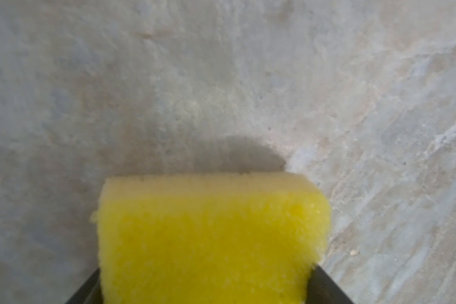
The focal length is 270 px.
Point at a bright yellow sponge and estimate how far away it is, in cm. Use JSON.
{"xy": [212, 231], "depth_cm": 7.6}
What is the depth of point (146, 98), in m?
0.083
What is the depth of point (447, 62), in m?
0.116
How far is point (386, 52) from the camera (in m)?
0.105
